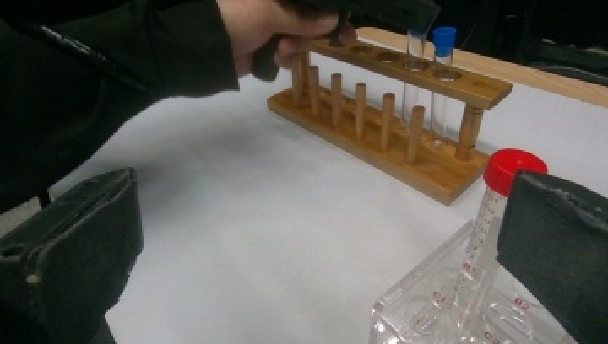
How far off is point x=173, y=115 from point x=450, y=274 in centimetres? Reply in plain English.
Measured point to point, point x=450, y=274 and point x=173, y=115 are 38.4 cm apart.
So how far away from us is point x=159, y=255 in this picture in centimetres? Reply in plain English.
The camera depth at point x=159, y=255 is 28.5 cm.
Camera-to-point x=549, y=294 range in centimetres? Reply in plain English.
From the viewpoint of this photo, point x=549, y=294 is 7.9 cm away.
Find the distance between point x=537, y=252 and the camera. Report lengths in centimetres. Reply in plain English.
The range from the camera to point x=537, y=252 is 8.1 cm.
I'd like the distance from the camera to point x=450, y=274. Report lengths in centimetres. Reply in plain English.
From where the picture was taken, point x=450, y=274 is about 17.9 cm away.
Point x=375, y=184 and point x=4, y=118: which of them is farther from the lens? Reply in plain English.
Of the two, point x=375, y=184 and point x=4, y=118, the farther is point x=375, y=184.
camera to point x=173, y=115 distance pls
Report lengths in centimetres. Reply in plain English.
Point x=173, y=115 has a depth from the camera of 45.8 cm.
